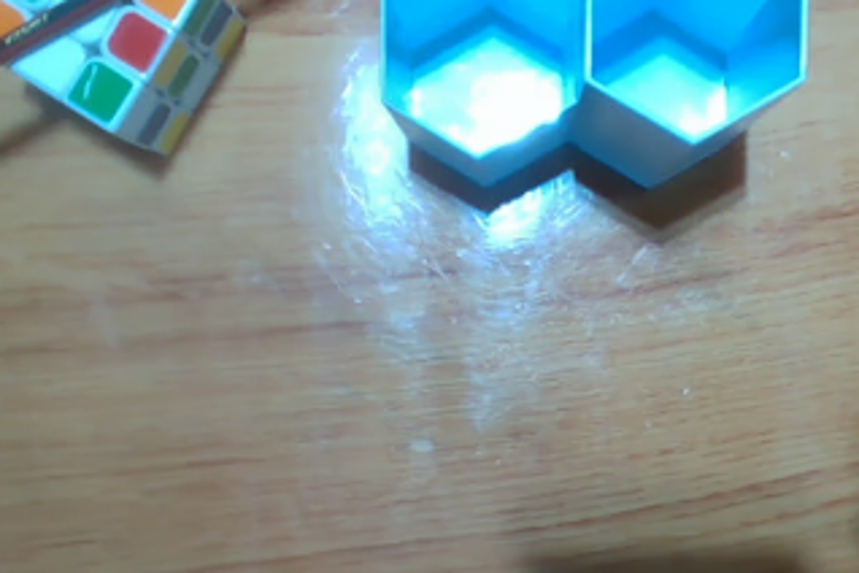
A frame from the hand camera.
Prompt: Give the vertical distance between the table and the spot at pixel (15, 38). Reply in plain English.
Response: Its height is 0.063 meters.

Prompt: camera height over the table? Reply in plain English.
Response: It's 0.427 meters up.

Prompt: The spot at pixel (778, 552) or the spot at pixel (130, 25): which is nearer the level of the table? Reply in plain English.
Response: It's the spot at pixel (778, 552).

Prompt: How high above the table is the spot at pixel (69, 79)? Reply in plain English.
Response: Its height is 0.056 meters.

